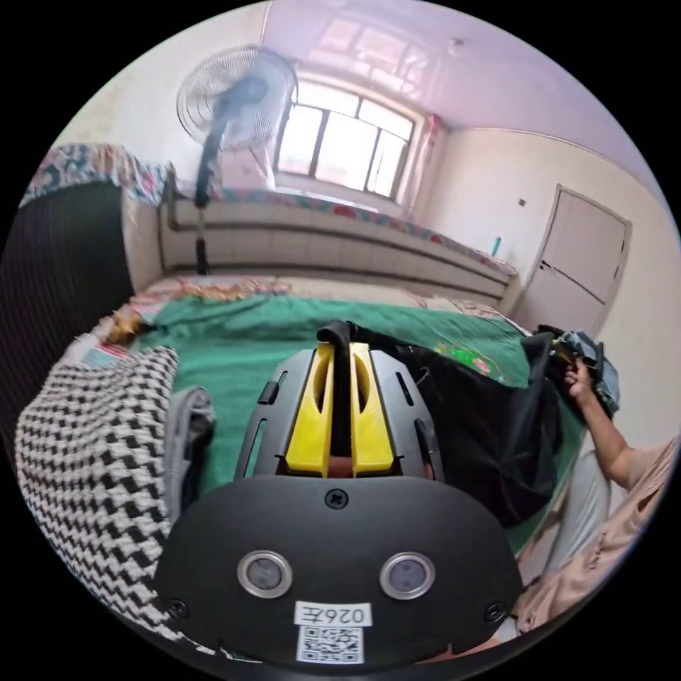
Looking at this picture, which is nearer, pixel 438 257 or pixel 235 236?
pixel 235 236

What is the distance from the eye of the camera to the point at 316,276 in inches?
59.70

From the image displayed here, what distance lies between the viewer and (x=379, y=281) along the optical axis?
1.70 meters

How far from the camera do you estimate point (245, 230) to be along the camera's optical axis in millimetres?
1119

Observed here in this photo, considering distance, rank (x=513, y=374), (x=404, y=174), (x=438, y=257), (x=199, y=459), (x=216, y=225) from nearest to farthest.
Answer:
(x=199, y=459), (x=513, y=374), (x=216, y=225), (x=438, y=257), (x=404, y=174)

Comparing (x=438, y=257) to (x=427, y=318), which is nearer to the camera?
(x=427, y=318)

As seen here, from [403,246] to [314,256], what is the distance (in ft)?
2.53

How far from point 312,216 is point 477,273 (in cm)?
204.0

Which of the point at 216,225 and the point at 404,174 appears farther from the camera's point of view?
the point at 404,174

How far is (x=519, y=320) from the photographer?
7.496 ft

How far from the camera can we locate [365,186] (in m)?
2.97

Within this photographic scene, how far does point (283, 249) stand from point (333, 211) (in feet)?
1.45

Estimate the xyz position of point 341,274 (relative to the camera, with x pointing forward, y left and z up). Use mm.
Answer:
(1569, 5, 580)

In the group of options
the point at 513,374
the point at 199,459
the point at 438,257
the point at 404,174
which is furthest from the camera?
the point at 404,174

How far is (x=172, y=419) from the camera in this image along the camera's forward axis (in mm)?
227

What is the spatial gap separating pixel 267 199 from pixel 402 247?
1.14 meters

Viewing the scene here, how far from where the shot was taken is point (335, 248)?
142.0 centimetres

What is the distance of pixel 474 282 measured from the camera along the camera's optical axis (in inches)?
83.57

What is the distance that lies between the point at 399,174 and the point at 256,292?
4.15m

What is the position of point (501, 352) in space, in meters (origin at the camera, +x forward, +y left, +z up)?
(0.824, -0.805, -0.031)

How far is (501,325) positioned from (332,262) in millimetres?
1333

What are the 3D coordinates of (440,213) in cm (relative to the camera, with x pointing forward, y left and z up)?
(305.2, -188.5, 252.1)

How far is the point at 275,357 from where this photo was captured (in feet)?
1.67
